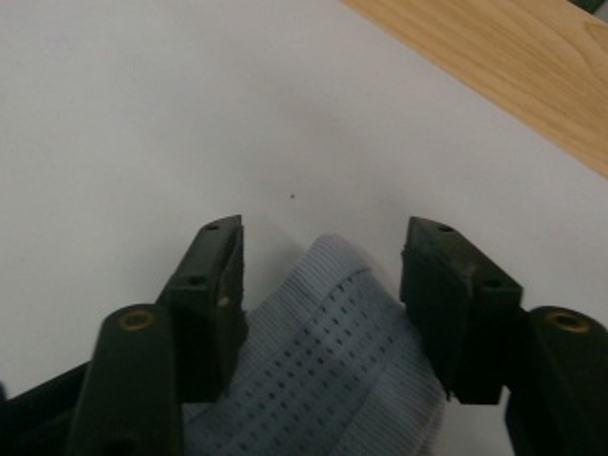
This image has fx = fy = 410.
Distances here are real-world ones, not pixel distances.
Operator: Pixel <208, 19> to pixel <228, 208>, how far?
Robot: 8.2 centimeters
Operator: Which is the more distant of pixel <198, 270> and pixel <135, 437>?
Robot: pixel <198, 270>
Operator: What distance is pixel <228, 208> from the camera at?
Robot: 13.5 centimeters
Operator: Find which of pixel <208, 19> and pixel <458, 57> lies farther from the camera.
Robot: pixel <458, 57>
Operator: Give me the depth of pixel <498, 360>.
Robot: 7.3 centimeters
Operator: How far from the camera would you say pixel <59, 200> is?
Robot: 13.1 centimeters
